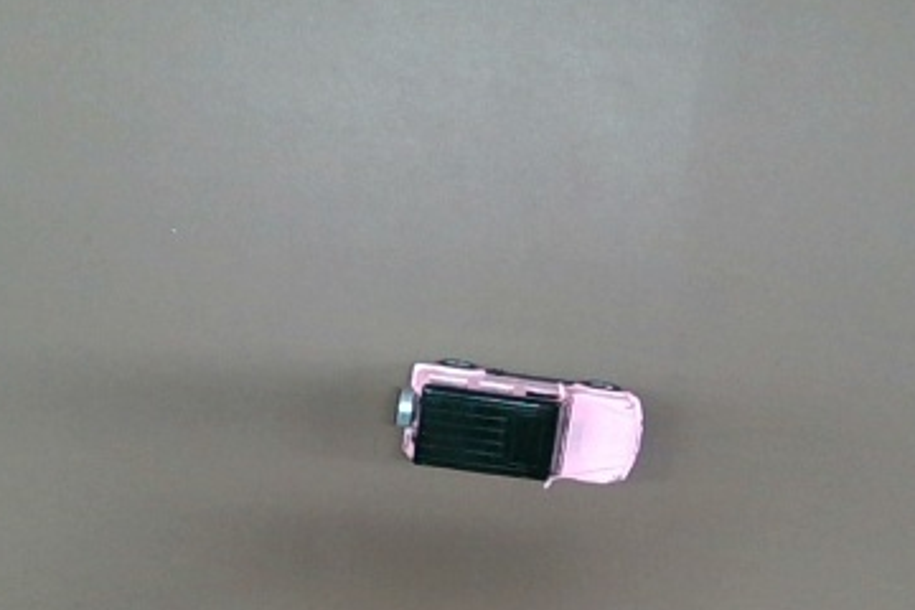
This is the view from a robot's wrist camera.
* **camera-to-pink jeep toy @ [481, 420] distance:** 492 millimeters
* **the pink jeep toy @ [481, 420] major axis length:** 127 millimeters
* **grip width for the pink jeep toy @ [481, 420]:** 50 millimeters
